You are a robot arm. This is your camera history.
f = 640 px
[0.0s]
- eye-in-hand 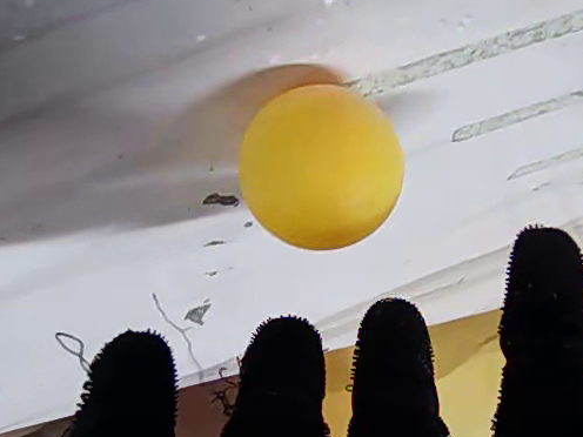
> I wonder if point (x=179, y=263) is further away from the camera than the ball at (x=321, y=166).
yep
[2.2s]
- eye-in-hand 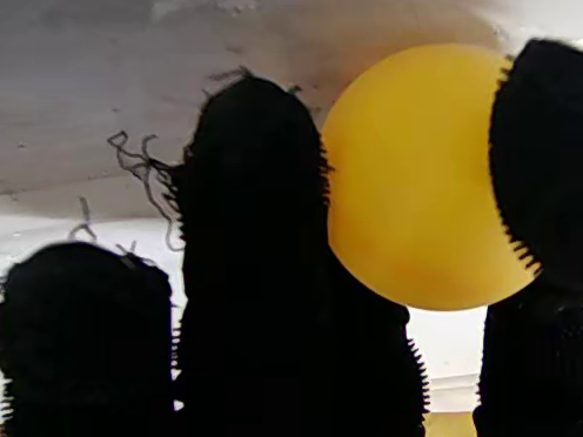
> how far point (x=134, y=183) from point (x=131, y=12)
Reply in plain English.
About 4.8 cm.
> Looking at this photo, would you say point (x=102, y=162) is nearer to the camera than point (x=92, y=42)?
nope
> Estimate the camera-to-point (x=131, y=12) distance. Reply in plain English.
I'd say 9.2 cm.
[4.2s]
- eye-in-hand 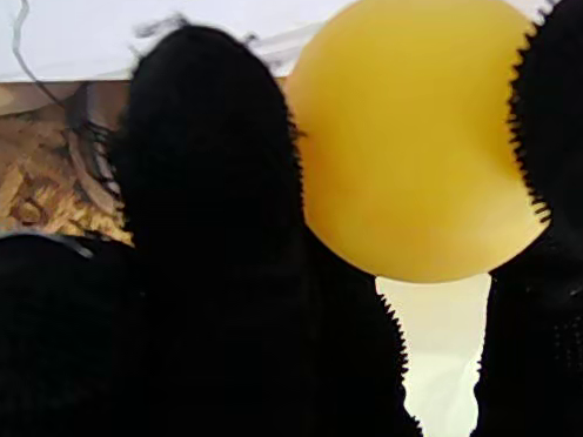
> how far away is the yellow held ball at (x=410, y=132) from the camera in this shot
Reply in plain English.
Approximately 9.7 cm.
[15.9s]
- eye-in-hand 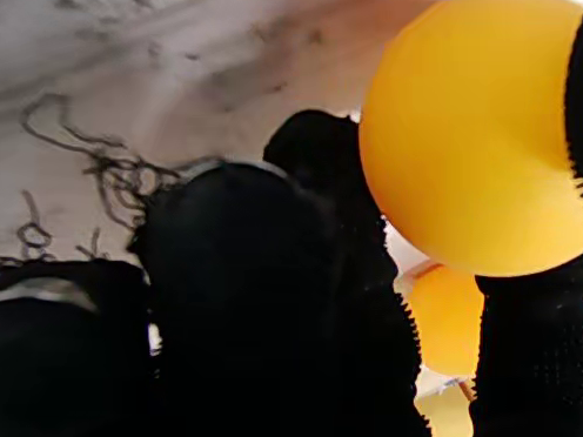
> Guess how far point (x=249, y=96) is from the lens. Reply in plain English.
Roughly 10.2 cm from the viewpoint.
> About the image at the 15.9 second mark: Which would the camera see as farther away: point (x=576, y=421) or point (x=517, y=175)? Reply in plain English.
I think point (x=576, y=421).
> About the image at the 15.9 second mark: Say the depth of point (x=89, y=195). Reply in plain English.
Depth: 10.9 cm.
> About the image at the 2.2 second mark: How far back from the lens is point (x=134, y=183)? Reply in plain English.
About 13.3 cm.
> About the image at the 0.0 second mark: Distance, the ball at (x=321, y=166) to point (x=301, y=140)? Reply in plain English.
The distance is about 0.7 cm.
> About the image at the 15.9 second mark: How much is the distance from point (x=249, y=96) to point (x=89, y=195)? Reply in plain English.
Straight line: 3.1 cm.
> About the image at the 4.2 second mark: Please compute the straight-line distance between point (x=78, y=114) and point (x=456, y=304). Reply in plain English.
Somewhere around 33.2 cm.
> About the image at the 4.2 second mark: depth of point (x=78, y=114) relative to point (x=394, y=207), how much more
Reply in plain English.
by 39.1 cm
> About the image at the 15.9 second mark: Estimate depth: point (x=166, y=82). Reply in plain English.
9.2 cm, roughly.
